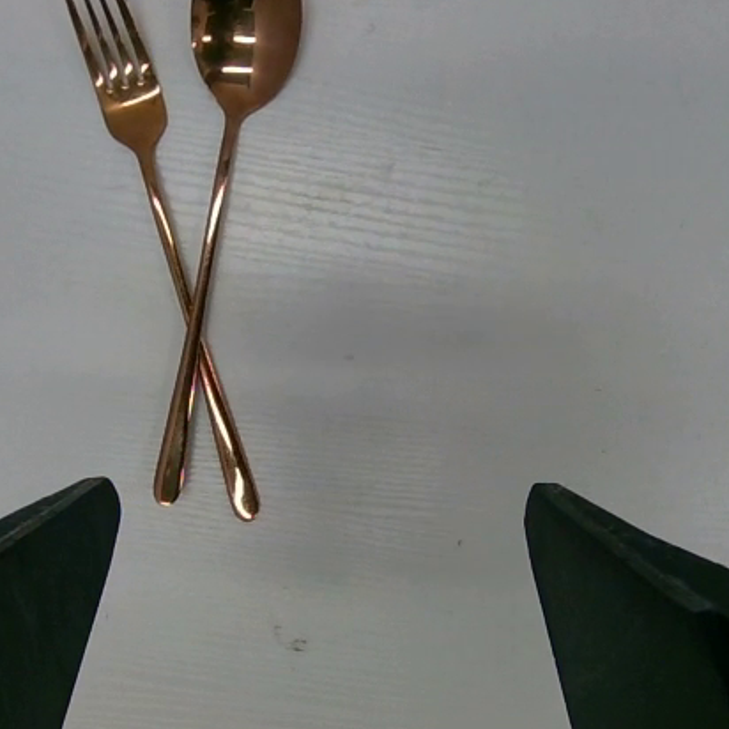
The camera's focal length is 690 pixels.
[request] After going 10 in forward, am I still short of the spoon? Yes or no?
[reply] No
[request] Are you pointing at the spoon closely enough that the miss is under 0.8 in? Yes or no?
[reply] No
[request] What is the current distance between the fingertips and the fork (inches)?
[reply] 7.4 in
